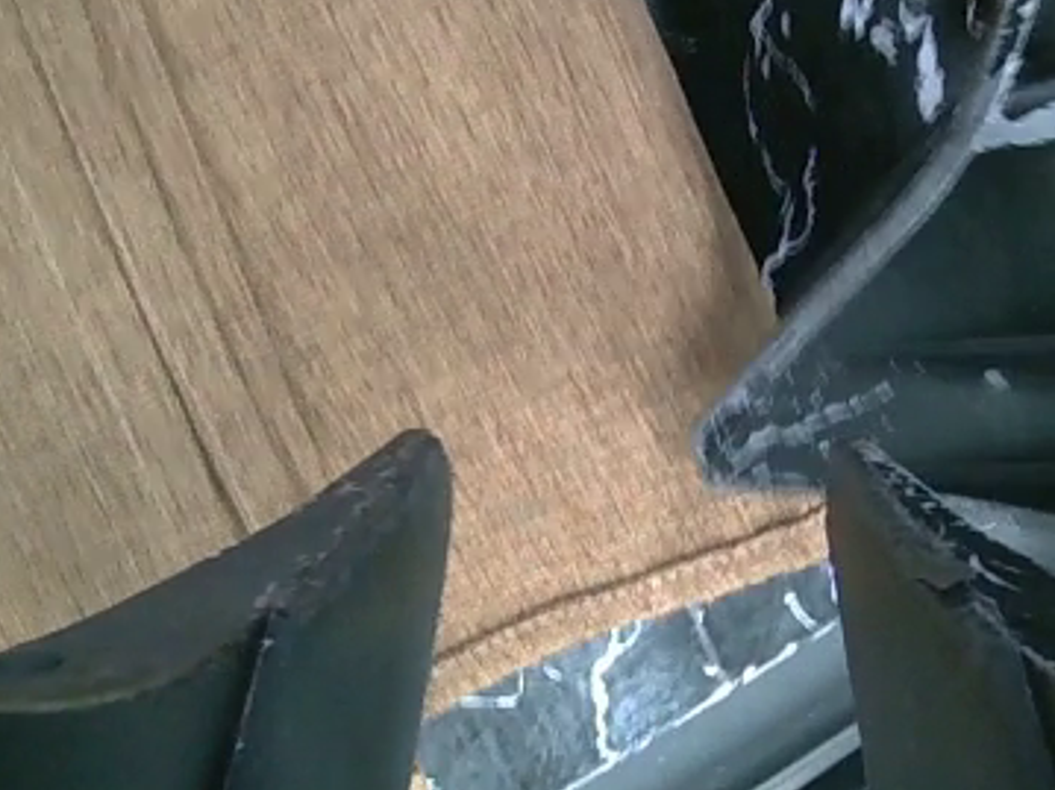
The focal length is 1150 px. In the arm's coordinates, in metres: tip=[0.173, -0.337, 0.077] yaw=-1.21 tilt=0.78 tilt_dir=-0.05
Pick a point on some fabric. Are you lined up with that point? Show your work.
Fabric: pixel (201, 121)
Where the gripper would land, going straight down: (525, 380)
Error right in the picture ≈ -0.051 m
Error up in the picture ≈ 0.045 m
Picture right, in the arm's axes = (cos(yaw), sin(yaw)) = (cos(-1.21), sin(-1.21)) = (0.353, -0.936)
Picture up, in the arm's axes = (-sin(yaw), cos(yaw)) = (0.936, 0.353)
Move = error right * picture right + error up * picture up = -0.051 * (0.353, -0.936) + 0.045 * (0.936, 0.353) = (0.024, 0.064) m
Target = tip + move = (0.173, -0.337) + (0.024, 0.064) = (0.197, -0.273) m
Length of the move = sqrt(0.024^2 + 0.064^2) = 0.068 m
Lined up (within 0.02 m)? 0.068 >= 0.02, so no
